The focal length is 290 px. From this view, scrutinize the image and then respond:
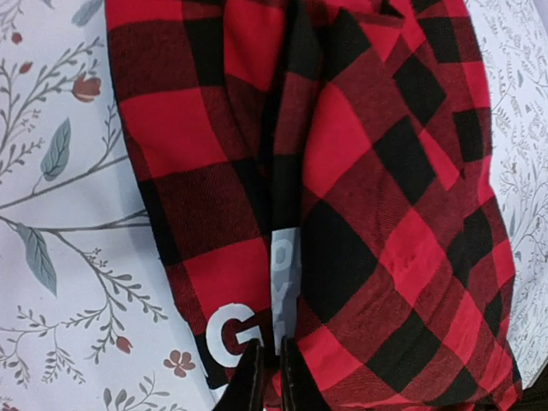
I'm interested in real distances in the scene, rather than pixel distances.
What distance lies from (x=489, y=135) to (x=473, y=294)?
0.120m

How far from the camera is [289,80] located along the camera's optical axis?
11.0 centimetres

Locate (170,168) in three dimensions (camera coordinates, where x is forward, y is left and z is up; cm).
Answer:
(11.9, 4.3, 1.4)

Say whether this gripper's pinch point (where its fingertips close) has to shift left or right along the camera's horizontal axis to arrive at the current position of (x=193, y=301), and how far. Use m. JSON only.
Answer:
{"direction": "left", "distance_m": 0.036}

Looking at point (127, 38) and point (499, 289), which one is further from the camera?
point (499, 289)

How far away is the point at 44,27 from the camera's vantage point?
0.351 feet

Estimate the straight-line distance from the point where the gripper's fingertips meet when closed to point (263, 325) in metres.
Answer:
0.047

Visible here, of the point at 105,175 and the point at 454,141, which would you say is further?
the point at 454,141

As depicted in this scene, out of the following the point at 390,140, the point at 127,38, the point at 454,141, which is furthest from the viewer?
the point at 454,141

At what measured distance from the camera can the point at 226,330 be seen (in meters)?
0.132

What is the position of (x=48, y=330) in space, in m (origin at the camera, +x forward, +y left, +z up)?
(0.112, 0.116, -0.067)

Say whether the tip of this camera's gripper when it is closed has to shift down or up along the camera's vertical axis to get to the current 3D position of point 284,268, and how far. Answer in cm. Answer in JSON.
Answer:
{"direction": "up", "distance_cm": 2.0}

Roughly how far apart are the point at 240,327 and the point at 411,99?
0.546 feet

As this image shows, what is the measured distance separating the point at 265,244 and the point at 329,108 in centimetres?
6.8

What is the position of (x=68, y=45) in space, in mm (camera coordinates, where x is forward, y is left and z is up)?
(113, 107, 82)

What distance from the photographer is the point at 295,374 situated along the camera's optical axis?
0.069 metres

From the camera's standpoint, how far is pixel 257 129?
0.133 meters

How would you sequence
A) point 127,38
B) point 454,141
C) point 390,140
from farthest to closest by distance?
point 454,141, point 390,140, point 127,38

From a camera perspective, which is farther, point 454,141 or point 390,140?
point 454,141

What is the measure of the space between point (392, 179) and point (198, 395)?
0.517 ft

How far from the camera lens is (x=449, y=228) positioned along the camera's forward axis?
0.518 ft

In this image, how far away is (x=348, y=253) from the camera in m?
0.124

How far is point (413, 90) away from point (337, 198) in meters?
0.103

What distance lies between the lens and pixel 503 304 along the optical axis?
19.1 centimetres

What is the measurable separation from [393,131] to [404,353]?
0.405 feet

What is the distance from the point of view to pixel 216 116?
126 millimetres

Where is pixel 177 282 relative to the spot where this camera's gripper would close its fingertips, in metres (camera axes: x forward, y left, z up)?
(0.026, 0.041, 0.017)
